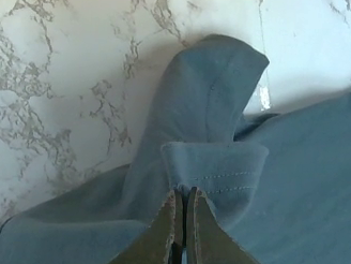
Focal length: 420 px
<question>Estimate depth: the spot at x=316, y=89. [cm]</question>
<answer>31.7 centimeters</answer>
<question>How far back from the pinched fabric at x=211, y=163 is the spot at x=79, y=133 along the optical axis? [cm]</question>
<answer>8.6 centimeters</answer>
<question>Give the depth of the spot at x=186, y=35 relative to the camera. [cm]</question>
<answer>27.7 centimeters</answer>
